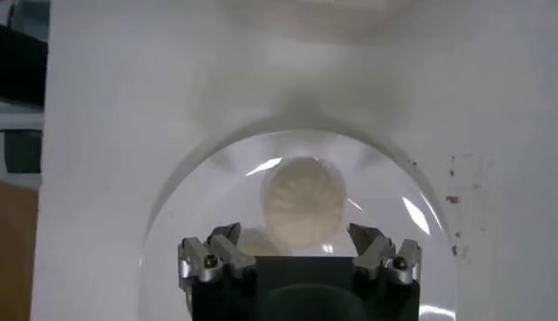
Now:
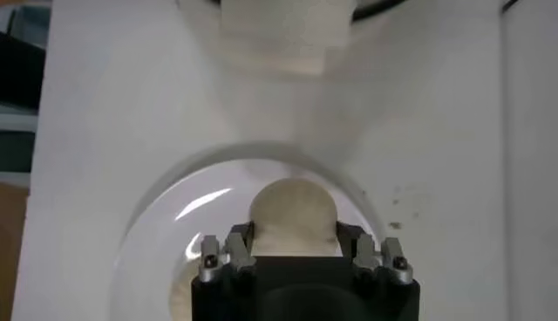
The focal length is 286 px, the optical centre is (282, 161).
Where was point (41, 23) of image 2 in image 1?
[40, 12]
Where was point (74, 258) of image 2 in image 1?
[88, 258]
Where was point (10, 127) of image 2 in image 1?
[17, 125]
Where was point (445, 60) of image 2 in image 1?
out of view
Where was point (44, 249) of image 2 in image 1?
[52, 248]
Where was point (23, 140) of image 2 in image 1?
[30, 139]
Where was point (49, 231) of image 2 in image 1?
[55, 227]
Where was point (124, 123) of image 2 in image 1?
[135, 88]
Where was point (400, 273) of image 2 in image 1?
on the gripper
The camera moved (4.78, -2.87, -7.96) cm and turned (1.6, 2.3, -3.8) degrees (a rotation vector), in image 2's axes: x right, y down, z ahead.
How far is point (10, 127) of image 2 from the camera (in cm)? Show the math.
Match in image 1: (17, 125)
Lens distortion: small
With the camera's turn undone = (17, 125) rotated by (-1.6, -2.3, 3.8) degrees = (-1, 113)
Parallax in y = 113 − 127 = -14 px
Pixels from centre = 113 − 161 = -48 px
Depth = (focal length × move down − pixels from centre × move ahead) / parallax = (286 × (-2.87) − (-48) × (-7.96)) / (-14) = (-820.82 − 382.08) / (-14) = -1202.9 / (-14) = 85.9 cm
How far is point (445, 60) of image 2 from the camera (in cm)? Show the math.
Match in image 1: out of view, so can't triangulate
Depth by eye ≈ 42.5 cm
